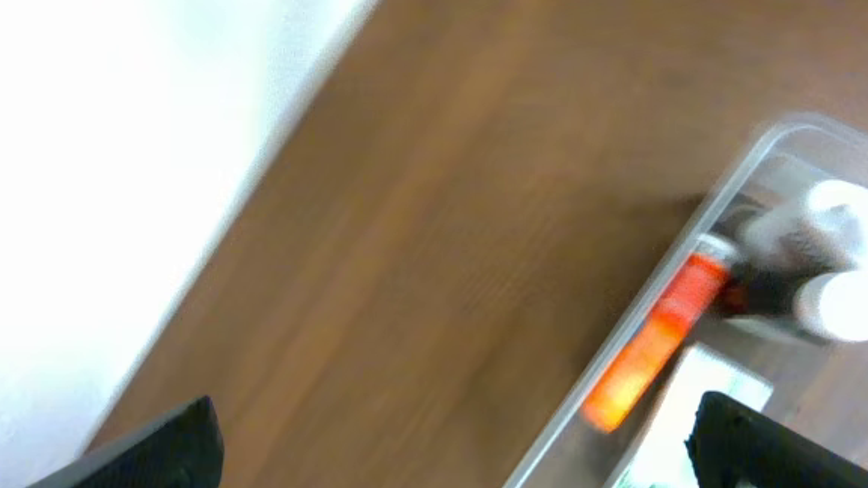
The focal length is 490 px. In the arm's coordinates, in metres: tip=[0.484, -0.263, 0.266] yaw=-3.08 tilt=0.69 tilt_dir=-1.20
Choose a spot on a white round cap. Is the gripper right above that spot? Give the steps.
White round cap: pixel (846, 305)
Where the gripper would land: (549, 365)
Offset right in the picture ~ 0.140 m
Offset up in the picture ~ 0.033 m
Picture right, in the arm's axes = (cos(yaw), sin(yaw)) = (cos(-3.08), sin(-3.08)) = (-0.998, -0.062)
Picture up, in the arm's axes = (-sin(yaw), cos(yaw)) = (0.062, -0.998)
Move = offset right * picture right + offset up * picture up = 0.140 * (-0.998, -0.062) + 0.033 * (0.062, -0.998) = (-0.138, -0.042) m
New position = tip + move = (0.484, -0.263) + (-0.138, -0.042) = (0.346, -0.305) m
Distance to move = sqrt((-0.138)**2 + (-0.042)**2) = 0.144 m
Lined up (within 0.02 m)? 0.144 >= 0.02, so no
